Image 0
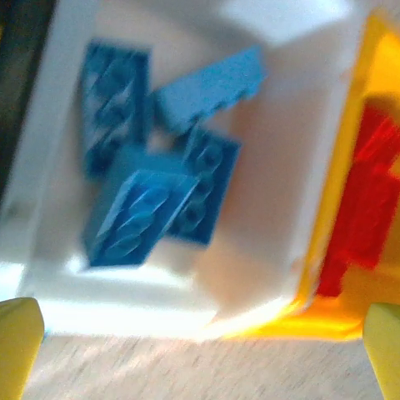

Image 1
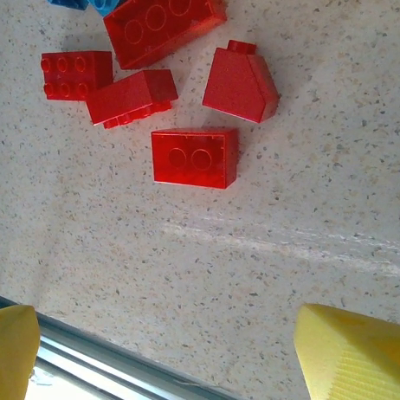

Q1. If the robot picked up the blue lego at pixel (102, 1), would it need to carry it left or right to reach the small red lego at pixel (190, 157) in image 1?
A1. right

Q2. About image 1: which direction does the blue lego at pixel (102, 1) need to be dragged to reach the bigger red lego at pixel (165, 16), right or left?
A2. right

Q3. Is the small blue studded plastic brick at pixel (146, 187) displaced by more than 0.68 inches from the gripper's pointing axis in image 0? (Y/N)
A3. Y

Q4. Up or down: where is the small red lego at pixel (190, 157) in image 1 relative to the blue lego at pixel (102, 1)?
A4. down

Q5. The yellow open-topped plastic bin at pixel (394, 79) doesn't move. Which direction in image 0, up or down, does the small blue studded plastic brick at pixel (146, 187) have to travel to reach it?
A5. up

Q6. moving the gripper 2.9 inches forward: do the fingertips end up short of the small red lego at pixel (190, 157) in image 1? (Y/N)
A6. Y

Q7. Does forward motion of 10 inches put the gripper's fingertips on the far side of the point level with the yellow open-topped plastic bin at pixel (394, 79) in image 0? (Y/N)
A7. Y

